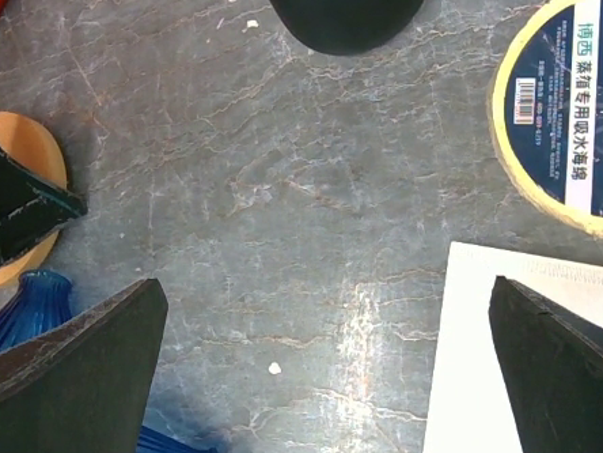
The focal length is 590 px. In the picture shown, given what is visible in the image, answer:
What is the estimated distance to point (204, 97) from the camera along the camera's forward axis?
36.6cm

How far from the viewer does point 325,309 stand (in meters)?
0.316

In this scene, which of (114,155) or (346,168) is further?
(114,155)

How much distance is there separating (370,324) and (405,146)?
0.311ft

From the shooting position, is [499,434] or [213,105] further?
[213,105]

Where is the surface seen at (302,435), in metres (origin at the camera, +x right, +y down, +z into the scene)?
(0.001, 0.112, 0.314)

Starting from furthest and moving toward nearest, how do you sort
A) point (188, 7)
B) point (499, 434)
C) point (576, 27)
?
1. point (188, 7)
2. point (499, 434)
3. point (576, 27)

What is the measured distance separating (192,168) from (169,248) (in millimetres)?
51

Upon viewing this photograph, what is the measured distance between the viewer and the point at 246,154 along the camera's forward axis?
1.141 ft

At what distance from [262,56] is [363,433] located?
0.722 ft

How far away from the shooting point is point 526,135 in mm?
240

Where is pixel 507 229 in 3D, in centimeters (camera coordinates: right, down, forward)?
(10.0, 0.1, 27.8)

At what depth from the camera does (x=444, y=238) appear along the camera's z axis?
291 millimetres

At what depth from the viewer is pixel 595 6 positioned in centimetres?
23.4

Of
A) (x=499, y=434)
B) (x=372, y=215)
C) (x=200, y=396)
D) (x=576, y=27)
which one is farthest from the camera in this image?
(x=200, y=396)

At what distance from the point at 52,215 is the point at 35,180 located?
2.6cm

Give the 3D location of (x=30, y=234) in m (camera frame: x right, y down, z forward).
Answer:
(-0.160, 0.005, 0.356)

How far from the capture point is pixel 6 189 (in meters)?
0.338

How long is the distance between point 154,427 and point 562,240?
0.255 m

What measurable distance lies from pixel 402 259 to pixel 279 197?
0.081 metres

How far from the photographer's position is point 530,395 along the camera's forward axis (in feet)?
0.390

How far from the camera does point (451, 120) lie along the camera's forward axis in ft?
0.971
